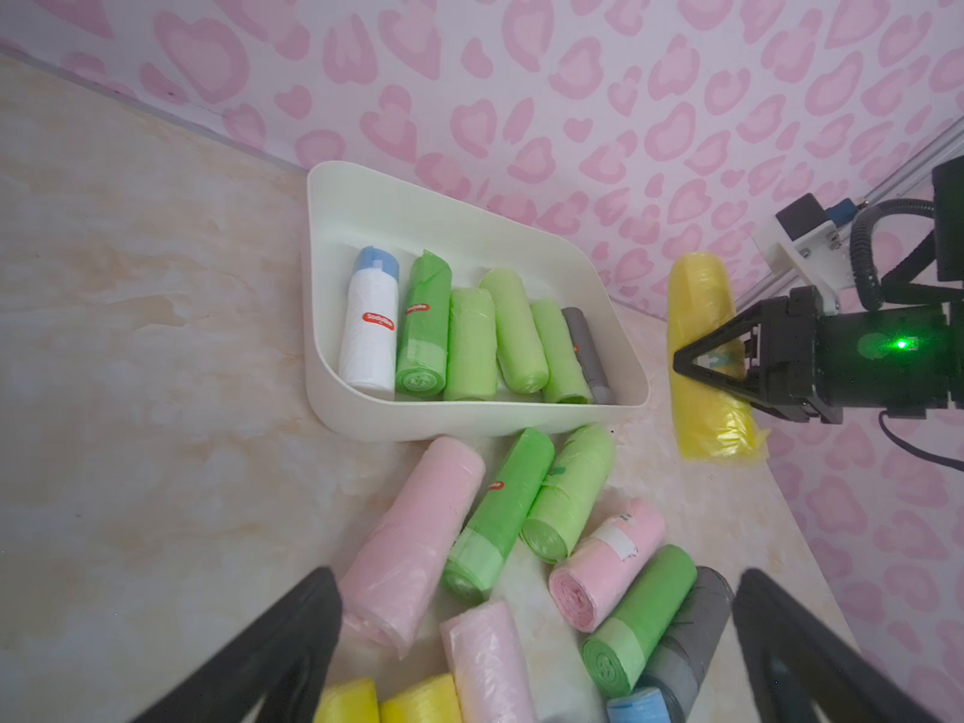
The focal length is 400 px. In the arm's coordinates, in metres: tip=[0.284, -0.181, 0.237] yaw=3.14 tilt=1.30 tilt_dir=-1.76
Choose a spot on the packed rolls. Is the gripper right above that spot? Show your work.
Packed rolls: pixel (472, 344)
Going straight down, the gripper lands at: (316, 704)
Gap right in the picture ≈ 0.042 m
Gap up in the picture ≈ 0.256 m
Picture right, in the arm's axes = (cos(yaw), sin(yaw)) = (cos(3.14), sin(3.14)) = (-1.000, 0.002)
Picture up, in the arm's axes = (-sin(yaw), cos(yaw)) = (-0.002, -1.000)
Move = gap right * picture right + gap up * picture up = 0.042 * (-1.000, 0.002) + 0.256 * (-0.002, -1.000) = (-0.043, -0.256) m
Target = tip + move = (0.284, -0.181) + (-0.043, -0.256) = (0.241, -0.437) m
Length of the move = sqrt((-0.043)^2 + (-0.256)^2) = 0.260 m
Lined up (within 0.02 m)? 0.260 >= 0.02, so no
